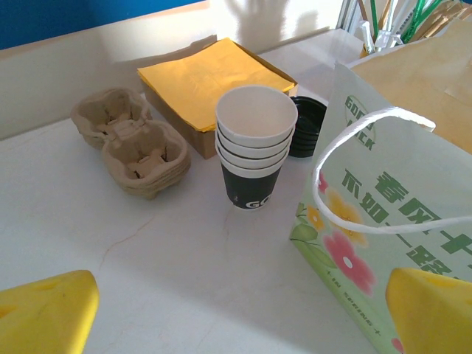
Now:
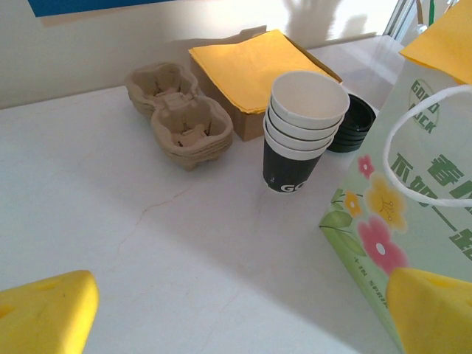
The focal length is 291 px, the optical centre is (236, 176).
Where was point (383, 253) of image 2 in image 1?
[350, 266]
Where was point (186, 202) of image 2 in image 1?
[151, 234]
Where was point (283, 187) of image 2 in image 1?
[248, 204]
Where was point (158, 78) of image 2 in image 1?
[107, 106]
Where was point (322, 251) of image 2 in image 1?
[296, 265]
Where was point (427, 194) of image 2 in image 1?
[379, 211]
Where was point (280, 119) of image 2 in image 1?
[229, 142]
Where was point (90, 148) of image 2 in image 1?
[43, 190]
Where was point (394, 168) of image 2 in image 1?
[345, 184]
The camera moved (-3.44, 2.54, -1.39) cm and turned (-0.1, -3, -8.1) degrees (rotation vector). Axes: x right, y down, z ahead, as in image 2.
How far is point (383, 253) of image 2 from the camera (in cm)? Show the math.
Match in image 1: (350, 266)
Lens distortion: small
Without the rotation = (350, 266) rotated by (0.1, 3, 8.1) degrees = (354, 284)
Shift in y = 284 - 253 = 31 px
Pixels from centre = 284 - 176 = 108 px
Depth = (focal length × move down - pixels from centre × move ahead) / shift = (291 × 2.54 - 108 × (-1.39)) / 31 = (739.14 - (-150.12)) / 31 = 889.26 / 31 = 28.7 cm
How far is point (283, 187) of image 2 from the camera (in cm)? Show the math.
Match in image 1: (248, 204)
Lens distortion: small
Without the rotation = (248, 204) rotated by (0.1, 3, 8.1) degrees = (259, 206)
Shift in x = 259 - 283 = -24 px
Pixels from centre = 259 - 236 = 23 px
Depth = (focal length × move right - pixels from centre × move ahead) / shift = (291 × (-3.44) - 23 × (-1.39)) / (-24) = (-1001.04 - (-31.97)) / (-24) = -969.07 / (-24) = 40.4 cm
